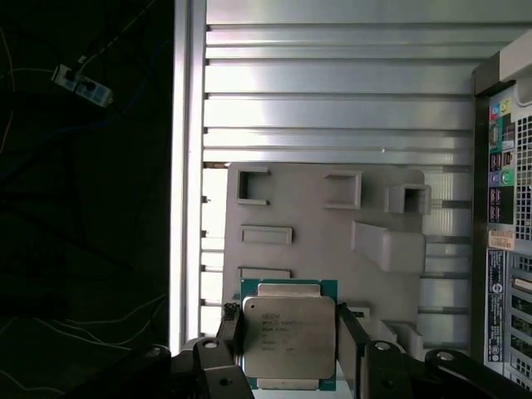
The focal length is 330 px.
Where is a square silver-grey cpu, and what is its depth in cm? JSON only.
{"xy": [291, 327], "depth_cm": 14.8}
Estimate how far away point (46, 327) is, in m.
1.270
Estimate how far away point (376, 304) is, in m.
0.363
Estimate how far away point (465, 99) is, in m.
0.360
